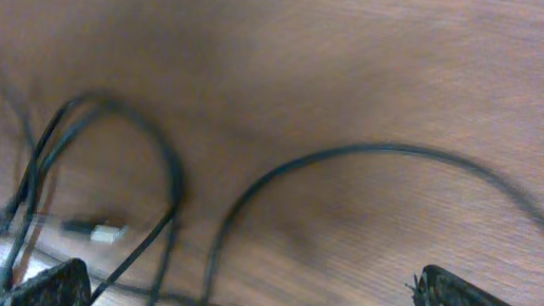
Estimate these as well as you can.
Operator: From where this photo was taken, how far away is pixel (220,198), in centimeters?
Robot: 17.5 cm, roughly.
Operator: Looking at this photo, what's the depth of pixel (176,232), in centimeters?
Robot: Looks like 17.5 cm.
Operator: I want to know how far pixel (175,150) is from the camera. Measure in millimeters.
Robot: Somewhere near 187 mm.
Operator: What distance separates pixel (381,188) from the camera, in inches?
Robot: 6.3 in, roughly.
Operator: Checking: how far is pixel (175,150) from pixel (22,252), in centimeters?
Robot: Close to 11.0 cm.
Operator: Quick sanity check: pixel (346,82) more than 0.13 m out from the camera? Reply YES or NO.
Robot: YES
